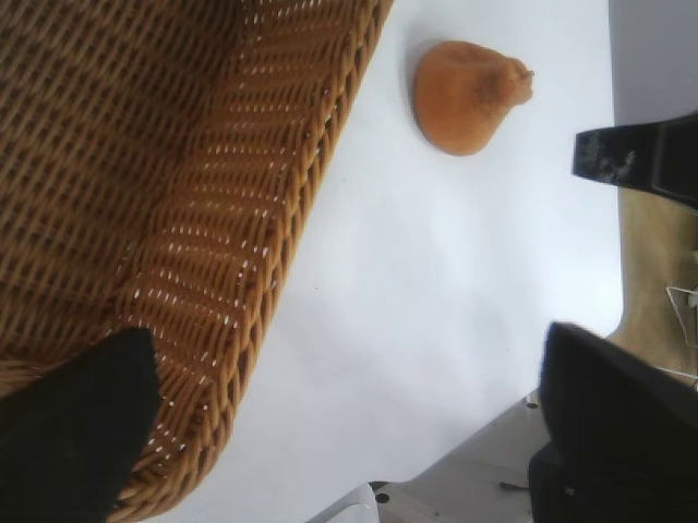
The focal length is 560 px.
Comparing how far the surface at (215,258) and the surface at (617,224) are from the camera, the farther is the surface at (617,224).
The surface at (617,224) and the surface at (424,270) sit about 0.34 metres from each other.
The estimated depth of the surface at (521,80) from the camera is 0.39 metres.
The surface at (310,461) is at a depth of 0.38 metres.
